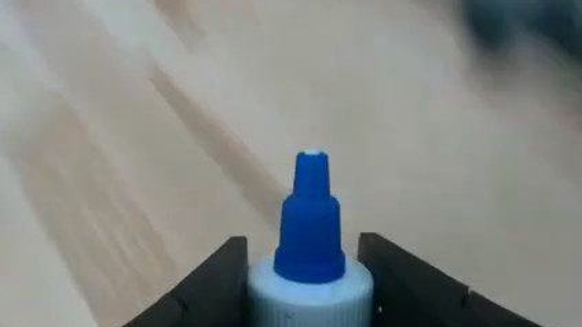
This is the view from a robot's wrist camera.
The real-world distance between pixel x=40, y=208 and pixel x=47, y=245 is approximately 2.3 cm.
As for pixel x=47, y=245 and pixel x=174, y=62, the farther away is pixel x=174, y=62.
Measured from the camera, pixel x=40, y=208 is 23.9 cm away.
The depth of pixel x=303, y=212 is 8.9 cm.
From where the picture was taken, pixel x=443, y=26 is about 24.3 cm away.
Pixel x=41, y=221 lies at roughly 23.5 cm from the camera.
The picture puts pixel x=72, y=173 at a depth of 24.4 cm.
